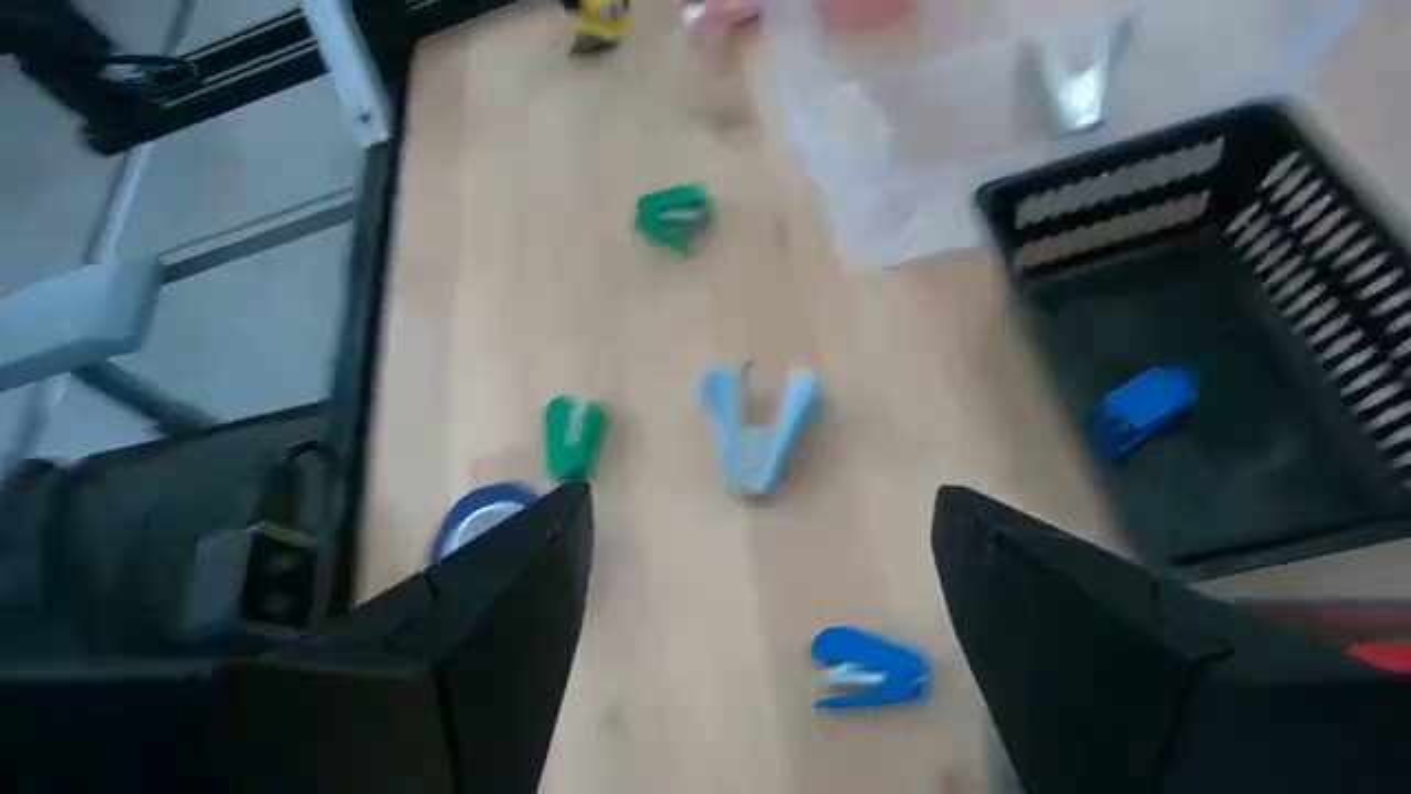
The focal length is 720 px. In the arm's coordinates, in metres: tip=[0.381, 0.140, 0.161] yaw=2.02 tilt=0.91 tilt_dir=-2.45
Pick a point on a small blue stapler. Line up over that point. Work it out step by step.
Small blue stapler: pixel (865, 664)
Spot straight below the gripper: (867, 670)
Error right in the image ~ 0.000 m
Error up in the image ~ 0.001 m
Image right, in the arm's axes = (cos(yaw), sin(yaw)) = (cos(2.02), sin(2.02)) = (-0.434, 0.901)
Image up, in the arm's axes = (-sin(yaw), cos(yaw)) = (-0.901, -0.434)
Move = error right * image right + error up * image up = 0.000 * (-0.434, 0.901) + 0.001 * (-0.901, -0.434) = (-0.001, 0.000) m
Goal = tip + move = (0.381, 0.140) + (-0.001, 0.000) = (0.380, 0.140) m
Distance to move = sqrt((-0.001)**2 + 0.000**2) = 0.001 m
Lined up already (within 0.02 m)? 0.001 < 0.02, so yes
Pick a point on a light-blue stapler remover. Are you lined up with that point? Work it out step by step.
Light-blue stapler remover: pixel (761, 437)
Spot straight below the gripper: (867, 670)
Error right in the image ~ -0.033 m
Error up in the image ~ 0.090 m
Image right, in the arm's axes = (cos(yaw), sin(yaw)) = (cos(2.02), sin(2.02)) = (-0.434, 0.901)
Image up, in the arm's axes = (-sin(yaw), cos(yaw)) = (-0.901, -0.434)
Move = error right * image right + error up * image up = -0.033 * (-0.434, 0.901) + 0.090 * (-0.901, -0.434) = (-0.067, -0.069) m
Goal = tip + move = (0.381, 0.140) + (-0.067, -0.069) = (0.314, 0.071) m
Distance to move = sqrt((-0.067)**2 + (-0.069)**2) = 0.096 m
Lined up (within 0.02 m)? 0.096 >= 0.02, so no
